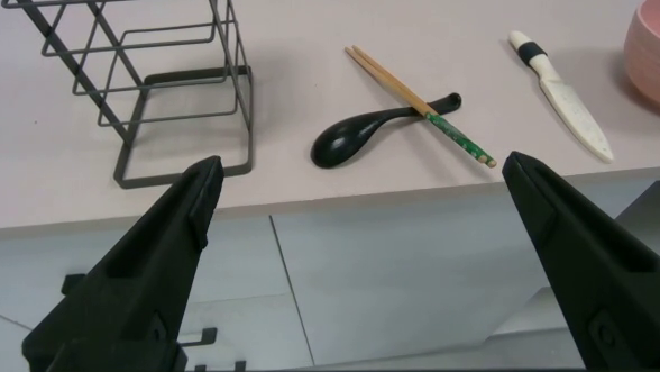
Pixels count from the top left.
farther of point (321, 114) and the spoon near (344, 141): point (321, 114)
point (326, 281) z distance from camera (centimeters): 45.6
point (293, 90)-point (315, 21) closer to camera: point (293, 90)
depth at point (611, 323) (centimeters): 7.6
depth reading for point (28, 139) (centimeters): 35.4
